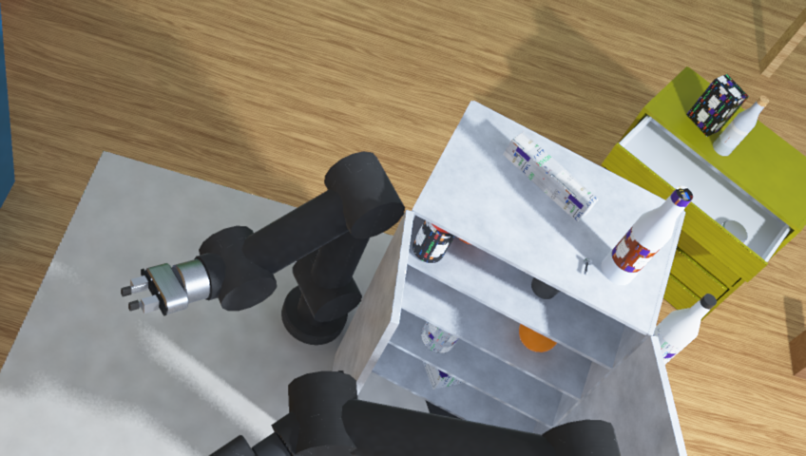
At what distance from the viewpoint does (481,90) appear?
3616mm

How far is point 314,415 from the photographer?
135.7cm

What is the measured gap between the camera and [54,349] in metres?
1.822

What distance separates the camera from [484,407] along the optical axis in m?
2.013

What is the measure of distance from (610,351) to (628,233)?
26.4 centimetres

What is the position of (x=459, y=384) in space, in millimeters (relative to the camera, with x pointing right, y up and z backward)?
(125, -346, -2028)

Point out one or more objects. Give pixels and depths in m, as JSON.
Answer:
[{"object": "box", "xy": [549, 177], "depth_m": 1.650}]

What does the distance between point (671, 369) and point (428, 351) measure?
149.4 cm

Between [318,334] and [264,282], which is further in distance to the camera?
[318,334]

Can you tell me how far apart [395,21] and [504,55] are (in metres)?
0.468

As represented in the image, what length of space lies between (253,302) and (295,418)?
15.32 inches

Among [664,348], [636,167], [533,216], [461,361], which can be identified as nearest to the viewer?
[533,216]

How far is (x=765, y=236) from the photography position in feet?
9.453

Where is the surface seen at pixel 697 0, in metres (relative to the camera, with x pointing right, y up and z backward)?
(1.415, 1.095, -4.410)

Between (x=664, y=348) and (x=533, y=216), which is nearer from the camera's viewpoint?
(x=533, y=216)

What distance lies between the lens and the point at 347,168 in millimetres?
1639

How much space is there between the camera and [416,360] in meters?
2.031

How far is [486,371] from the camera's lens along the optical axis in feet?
6.251
